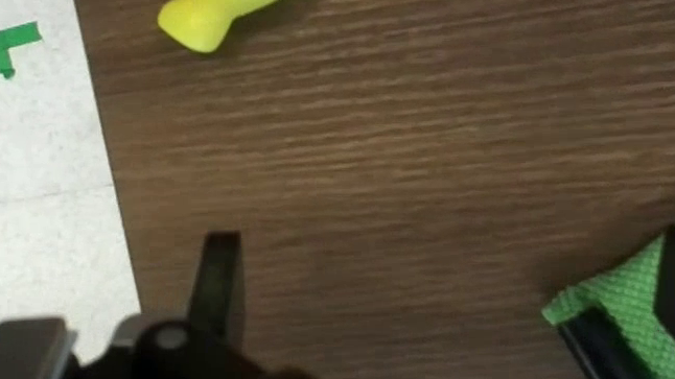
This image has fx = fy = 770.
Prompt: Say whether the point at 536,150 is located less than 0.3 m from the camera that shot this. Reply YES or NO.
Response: YES

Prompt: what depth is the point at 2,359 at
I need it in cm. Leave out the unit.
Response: 10.5

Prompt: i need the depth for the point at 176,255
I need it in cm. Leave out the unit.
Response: 22.1

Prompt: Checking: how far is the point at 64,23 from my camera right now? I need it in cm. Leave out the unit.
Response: 92.7

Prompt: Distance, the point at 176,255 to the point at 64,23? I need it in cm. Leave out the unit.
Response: 79.5

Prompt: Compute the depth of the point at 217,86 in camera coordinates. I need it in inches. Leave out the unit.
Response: 8.2

